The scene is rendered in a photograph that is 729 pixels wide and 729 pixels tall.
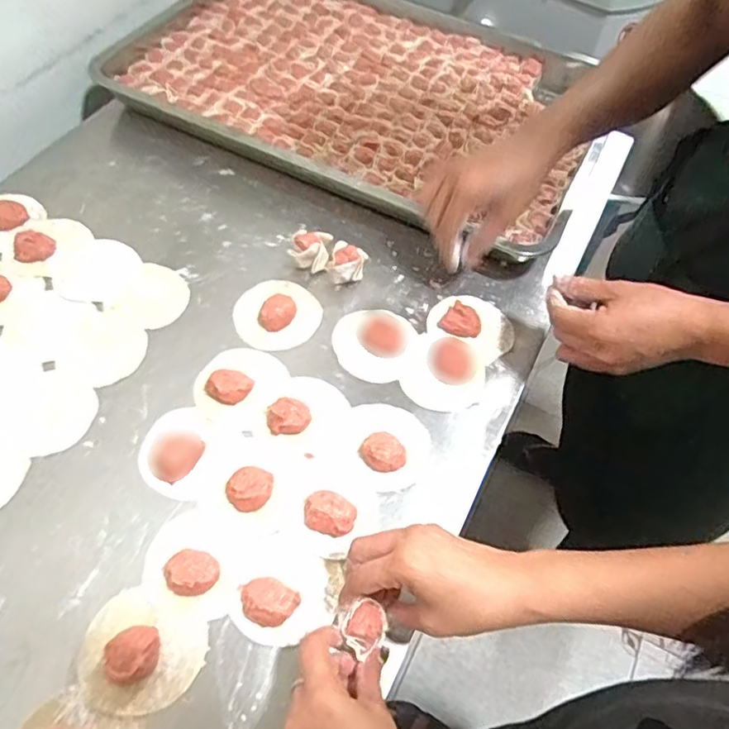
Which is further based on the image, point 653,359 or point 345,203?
point 345,203

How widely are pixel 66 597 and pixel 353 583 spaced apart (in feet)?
0.71

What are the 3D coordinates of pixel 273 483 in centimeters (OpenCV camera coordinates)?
(-7.3, 9.6, 48.7)

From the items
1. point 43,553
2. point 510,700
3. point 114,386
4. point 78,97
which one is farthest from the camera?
point 510,700

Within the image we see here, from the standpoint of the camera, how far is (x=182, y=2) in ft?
2.67

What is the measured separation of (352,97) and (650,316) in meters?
0.46

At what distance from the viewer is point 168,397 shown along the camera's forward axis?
1.738 ft

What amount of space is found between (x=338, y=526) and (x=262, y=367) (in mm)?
169

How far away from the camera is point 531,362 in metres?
0.59

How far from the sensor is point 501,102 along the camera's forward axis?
749 millimetres

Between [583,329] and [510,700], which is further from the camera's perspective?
[510,700]

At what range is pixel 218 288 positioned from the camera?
60.3 cm

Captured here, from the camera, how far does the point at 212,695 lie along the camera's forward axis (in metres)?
0.41

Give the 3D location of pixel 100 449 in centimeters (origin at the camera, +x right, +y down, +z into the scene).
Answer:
(-21.9, 7.0, 49.9)

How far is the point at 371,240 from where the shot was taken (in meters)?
0.65

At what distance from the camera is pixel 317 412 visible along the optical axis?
53.4 cm

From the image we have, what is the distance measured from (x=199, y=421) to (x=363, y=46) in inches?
22.48

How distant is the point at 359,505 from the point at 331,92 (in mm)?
519

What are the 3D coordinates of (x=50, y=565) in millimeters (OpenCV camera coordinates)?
(-237, 152, 452)

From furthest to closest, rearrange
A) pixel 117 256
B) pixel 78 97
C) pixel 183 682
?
pixel 78 97 > pixel 117 256 > pixel 183 682

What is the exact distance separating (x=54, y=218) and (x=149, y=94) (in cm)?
19.1

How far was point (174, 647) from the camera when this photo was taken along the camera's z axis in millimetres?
425
